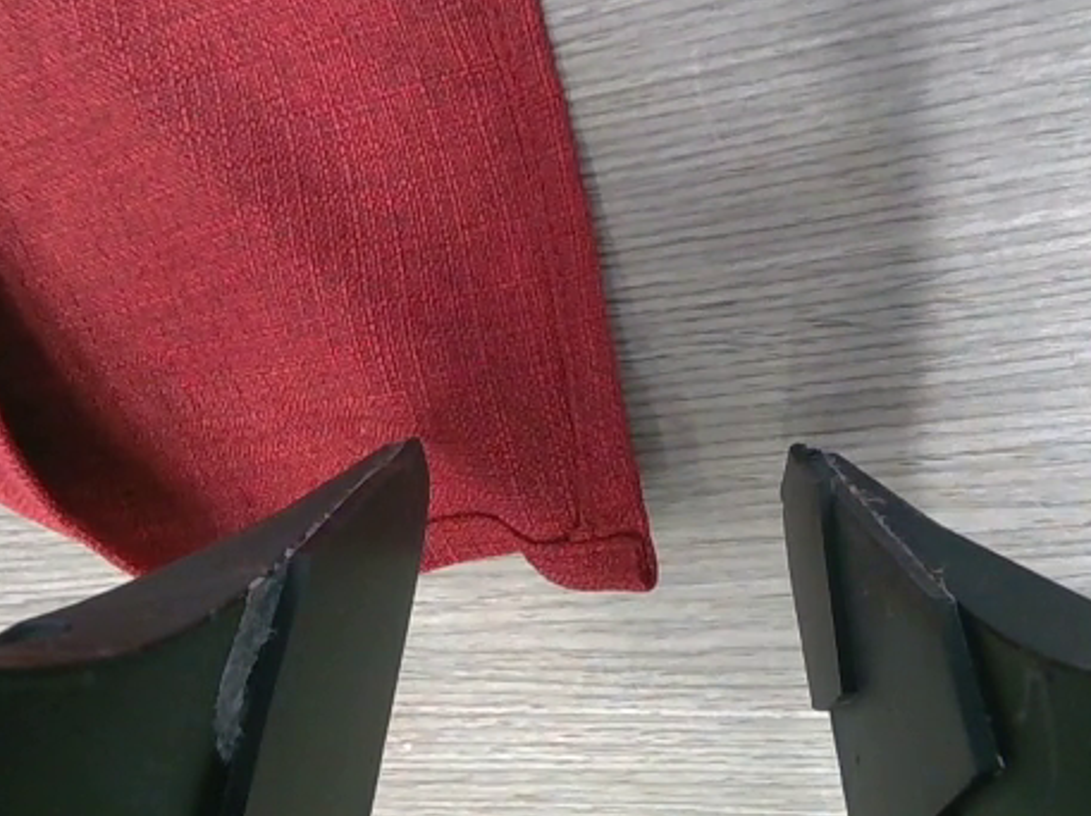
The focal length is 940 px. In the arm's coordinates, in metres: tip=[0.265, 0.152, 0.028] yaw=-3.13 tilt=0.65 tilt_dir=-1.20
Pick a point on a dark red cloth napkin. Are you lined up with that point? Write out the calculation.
Dark red cloth napkin: pixel (225, 211)
Spot straight below the gripper: (623, 454)
Offset right in the picture ≈ -0.075 m
Offset up in the picture ≈ 0.038 m
Picture right, in the arm's axes = (cos(yaw), sin(yaw)) = (cos(-3.13), sin(-3.13)) = (-1.000, -0.012)
Picture up, in the arm's axes = (-sin(yaw), cos(yaw)) = (0.012, -1.000)
Move = offset right × picture right + offset up × picture up = -0.075 × (-1.000, -0.012) + 0.038 × (0.012, -1.000) = (0.075, -0.037) m
Goal = tip + move = (0.265, 0.152) + (0.075, -0.037) = (0.340, 0.115) m
Distance to move = √(0.075² + (-0.037)²) = 0.084 m
Lined up (within 0.02 m)? 0.084 ≥ 0.02, so no
